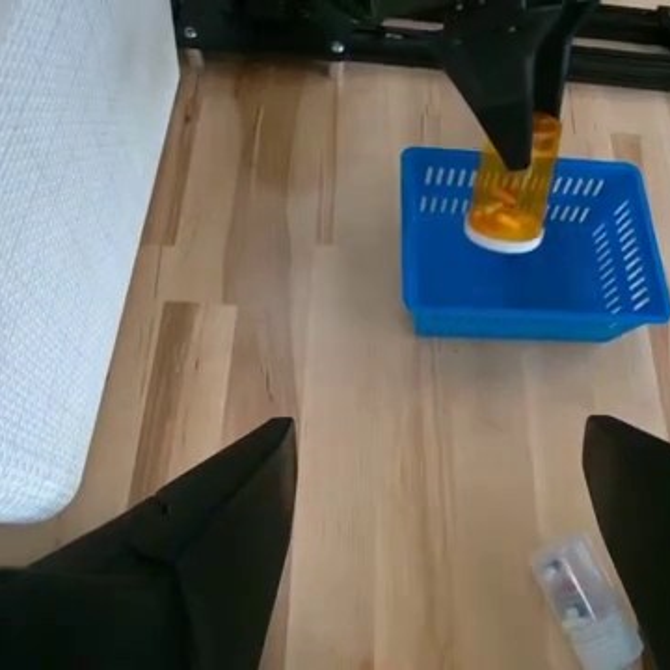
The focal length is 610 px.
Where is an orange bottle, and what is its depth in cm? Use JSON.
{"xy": [505, 220], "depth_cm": 31.8}
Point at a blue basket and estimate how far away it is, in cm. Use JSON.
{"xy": [579, 289], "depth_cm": 40.5}
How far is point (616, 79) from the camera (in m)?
0.493
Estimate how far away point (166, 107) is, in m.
0.404
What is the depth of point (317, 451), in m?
0.340
